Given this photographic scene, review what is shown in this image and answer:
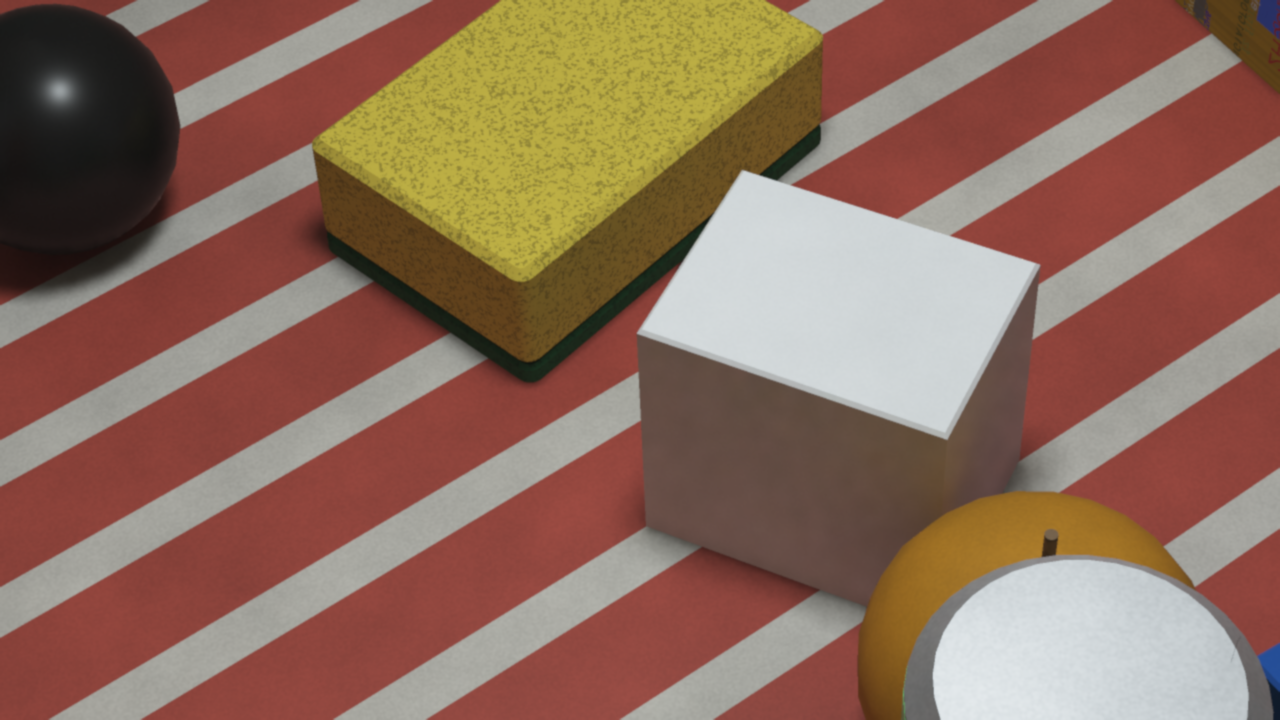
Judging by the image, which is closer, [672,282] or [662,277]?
[672,282]

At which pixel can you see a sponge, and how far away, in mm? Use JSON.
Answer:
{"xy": [563, 160], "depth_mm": 619}

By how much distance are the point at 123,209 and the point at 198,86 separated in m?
0.070

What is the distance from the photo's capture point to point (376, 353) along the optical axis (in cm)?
63.2

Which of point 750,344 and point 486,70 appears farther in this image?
point 486,70

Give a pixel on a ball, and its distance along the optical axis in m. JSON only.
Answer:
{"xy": [79, 129], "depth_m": 0.615}

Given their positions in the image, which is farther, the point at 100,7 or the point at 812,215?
the point at 100,7

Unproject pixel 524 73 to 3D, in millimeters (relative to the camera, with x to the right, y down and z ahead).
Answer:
(-26, -65, 638)

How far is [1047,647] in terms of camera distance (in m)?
0.410

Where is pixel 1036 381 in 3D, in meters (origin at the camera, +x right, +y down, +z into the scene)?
(0.087, 0.005, 0.620)

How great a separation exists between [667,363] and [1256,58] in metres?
0.204

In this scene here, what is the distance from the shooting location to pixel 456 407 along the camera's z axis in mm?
620

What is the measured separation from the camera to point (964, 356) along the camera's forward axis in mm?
542

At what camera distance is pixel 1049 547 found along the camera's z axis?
1.648ft

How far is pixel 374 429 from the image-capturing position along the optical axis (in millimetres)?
617

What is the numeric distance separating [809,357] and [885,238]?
0.035 m

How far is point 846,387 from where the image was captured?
1.765 ft

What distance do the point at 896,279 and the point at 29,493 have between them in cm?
19.5

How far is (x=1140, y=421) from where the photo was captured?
24.07 inches
